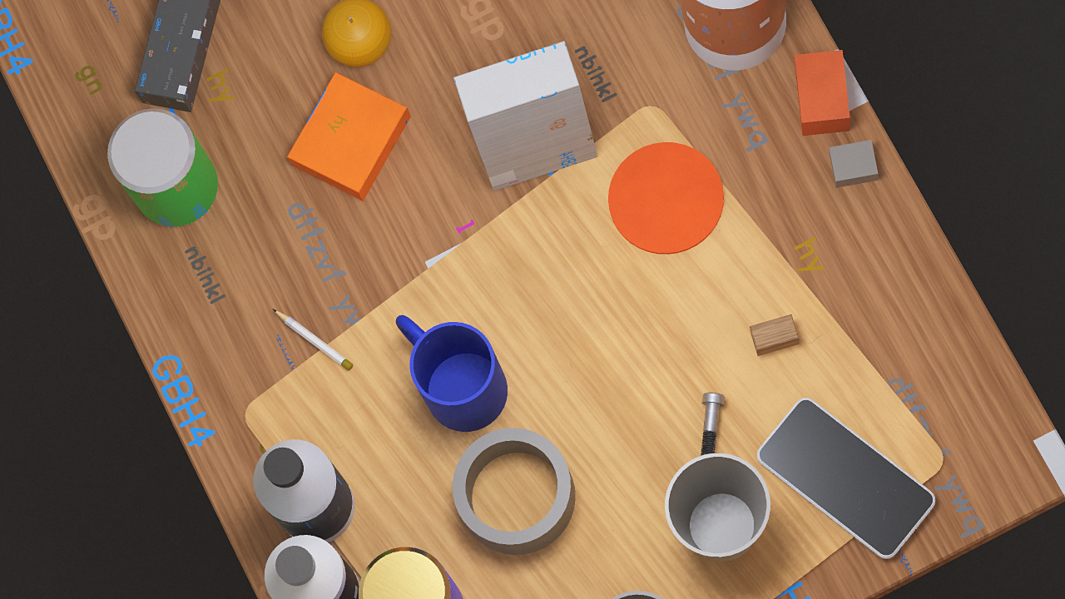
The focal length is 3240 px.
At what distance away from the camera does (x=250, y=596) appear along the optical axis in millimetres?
3574

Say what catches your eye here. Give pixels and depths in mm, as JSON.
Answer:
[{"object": "block", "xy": [854, 163], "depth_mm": 2726}]

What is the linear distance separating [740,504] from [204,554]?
1067mm

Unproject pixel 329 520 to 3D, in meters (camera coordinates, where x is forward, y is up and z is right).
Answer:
(2.642, -0.180, -0.165)

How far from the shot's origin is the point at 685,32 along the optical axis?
9.144 ft

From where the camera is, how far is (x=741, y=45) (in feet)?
8.908

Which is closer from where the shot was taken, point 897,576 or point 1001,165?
point 897,576

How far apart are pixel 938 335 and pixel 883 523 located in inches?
6.63

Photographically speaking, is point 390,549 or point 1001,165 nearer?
point 390,549

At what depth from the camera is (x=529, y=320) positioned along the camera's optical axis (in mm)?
2735

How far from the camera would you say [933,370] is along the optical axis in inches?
106.07

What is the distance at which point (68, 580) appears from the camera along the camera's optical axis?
3.599 meters

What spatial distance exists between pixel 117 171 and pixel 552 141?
0.362m

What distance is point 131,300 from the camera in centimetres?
277.7

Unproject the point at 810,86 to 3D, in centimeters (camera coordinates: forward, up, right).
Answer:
(272.8, 18.0, 23.4)

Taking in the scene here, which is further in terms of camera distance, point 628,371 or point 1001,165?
point 1001,165

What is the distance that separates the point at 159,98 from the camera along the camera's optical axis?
9.163 ft

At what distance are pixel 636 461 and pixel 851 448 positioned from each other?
179 mm
